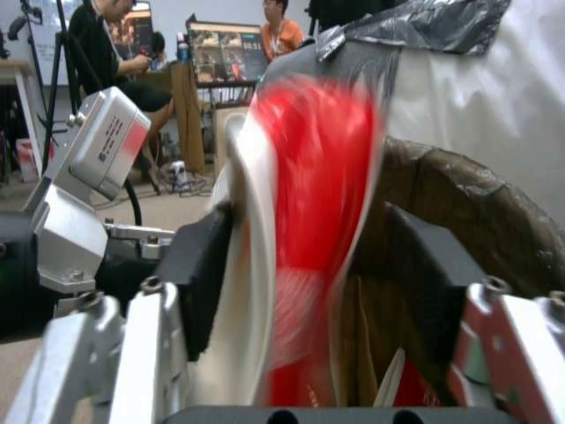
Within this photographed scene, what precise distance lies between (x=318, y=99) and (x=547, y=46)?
1.077 feet

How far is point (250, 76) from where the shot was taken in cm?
207.2

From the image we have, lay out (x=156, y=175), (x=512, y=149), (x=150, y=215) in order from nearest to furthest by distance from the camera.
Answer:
(x=512, y=149)
(x=150, y=215)
(x=156, y=175)

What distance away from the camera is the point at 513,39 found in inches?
12.78

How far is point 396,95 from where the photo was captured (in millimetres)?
450

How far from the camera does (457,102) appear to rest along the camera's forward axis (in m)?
0.371

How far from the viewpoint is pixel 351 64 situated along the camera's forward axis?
1.714 ft

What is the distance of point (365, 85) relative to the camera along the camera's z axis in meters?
0.496

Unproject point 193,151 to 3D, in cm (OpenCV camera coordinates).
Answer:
(-73.4, -37.9, 234.8)

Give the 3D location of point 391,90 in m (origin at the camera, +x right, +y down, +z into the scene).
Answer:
(0.174, -0.147, 0.457)

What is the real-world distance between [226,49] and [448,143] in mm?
1876

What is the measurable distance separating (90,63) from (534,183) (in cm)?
214.6

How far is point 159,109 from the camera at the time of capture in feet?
6.405

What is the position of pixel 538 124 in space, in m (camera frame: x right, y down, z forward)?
(0.277, -0.072, 0.308)

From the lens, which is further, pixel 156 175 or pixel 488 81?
pixel 156 175

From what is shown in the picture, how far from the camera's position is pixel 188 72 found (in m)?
2.216

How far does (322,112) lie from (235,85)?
2.033 meters

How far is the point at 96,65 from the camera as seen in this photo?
1767 mm

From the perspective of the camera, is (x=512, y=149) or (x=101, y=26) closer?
(x=512, y=149)

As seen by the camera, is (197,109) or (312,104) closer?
(312,104)

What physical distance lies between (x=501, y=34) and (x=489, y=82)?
0.042 m

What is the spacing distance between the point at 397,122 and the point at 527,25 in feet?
0.555

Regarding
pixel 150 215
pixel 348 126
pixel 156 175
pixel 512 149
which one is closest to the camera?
pixel 348 126
